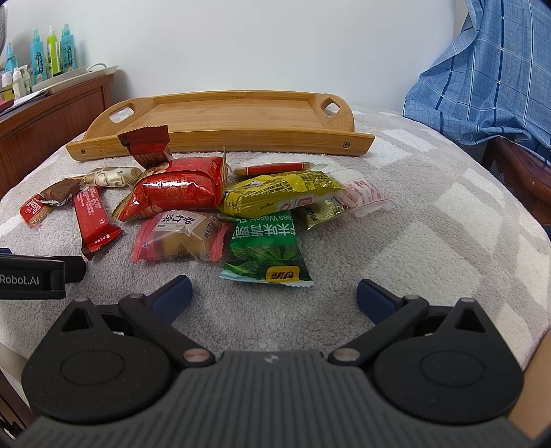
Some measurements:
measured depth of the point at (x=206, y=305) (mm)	139
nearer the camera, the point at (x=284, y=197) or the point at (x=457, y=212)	point at (x=284, y=197)
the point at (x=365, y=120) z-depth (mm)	423
